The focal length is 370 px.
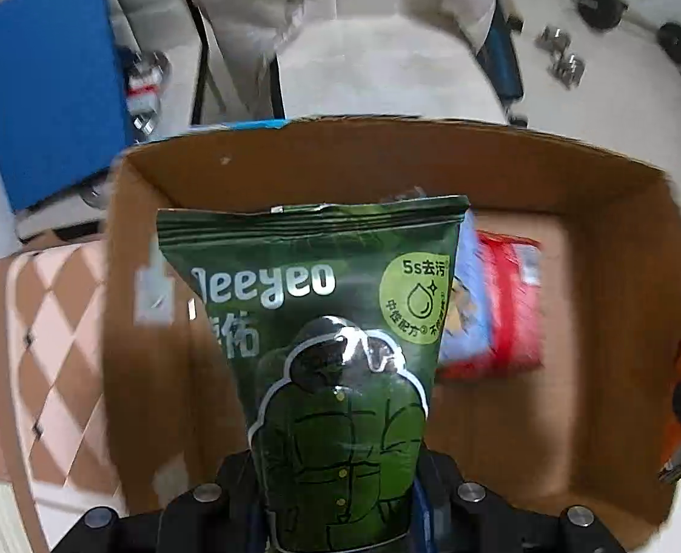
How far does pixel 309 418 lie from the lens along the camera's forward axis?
0.233 ft

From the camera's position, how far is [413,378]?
75 mm

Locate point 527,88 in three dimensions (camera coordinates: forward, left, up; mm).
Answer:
(1120, -679, 715)

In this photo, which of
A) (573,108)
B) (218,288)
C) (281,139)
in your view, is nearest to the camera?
(218,288)

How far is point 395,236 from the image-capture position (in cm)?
7.5

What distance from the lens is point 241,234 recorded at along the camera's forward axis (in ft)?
0.235

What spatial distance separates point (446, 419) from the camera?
9.58 inches

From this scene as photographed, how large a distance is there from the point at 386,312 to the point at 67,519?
36.1cm

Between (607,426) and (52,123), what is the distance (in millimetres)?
858

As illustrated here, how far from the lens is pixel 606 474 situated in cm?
21.5

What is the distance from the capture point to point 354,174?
0.683 feet

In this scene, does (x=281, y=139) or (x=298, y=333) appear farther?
(x=281, y=139)

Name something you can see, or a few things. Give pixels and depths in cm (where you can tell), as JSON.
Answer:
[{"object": "blue mat", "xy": [42, 77]}, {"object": "open cardboard box", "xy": [618, 301], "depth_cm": 23.1}, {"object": "dark green pouch", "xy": [327, 349], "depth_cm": 7.2}]

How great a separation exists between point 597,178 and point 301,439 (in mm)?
241

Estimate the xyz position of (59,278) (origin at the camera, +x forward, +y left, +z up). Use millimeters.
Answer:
(250, 236, 7)

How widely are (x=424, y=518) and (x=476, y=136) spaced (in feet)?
0.546

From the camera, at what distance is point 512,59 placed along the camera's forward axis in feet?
3.307

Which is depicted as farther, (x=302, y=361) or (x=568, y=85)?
(x=568, y=85)
